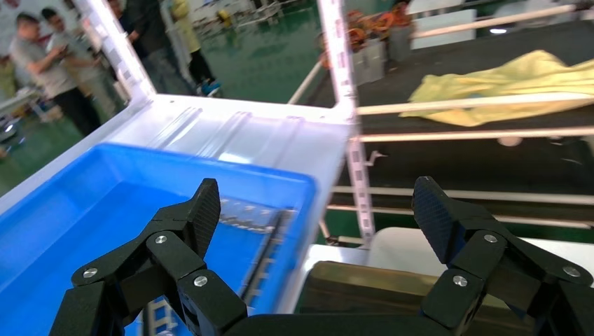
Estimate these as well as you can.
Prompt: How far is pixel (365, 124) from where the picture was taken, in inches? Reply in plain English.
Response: From the lens, pixel (365, 124) is about 42.4 inches away.

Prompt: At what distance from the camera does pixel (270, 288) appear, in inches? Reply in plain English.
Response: Seen from the camera, pixel (270, 288) lies at a depth of 10.2 inches.

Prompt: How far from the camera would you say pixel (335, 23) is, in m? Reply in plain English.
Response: Relative to the camera, pixel (335, 23) sits at a depth of 0.452 meters.

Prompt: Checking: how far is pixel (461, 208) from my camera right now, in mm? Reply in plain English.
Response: From where the picture was taken, pixel (461, 208) is about 123 millimeters away.

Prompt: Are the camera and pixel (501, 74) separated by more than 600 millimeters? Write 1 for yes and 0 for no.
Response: 1

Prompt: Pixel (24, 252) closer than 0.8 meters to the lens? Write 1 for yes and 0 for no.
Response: 1

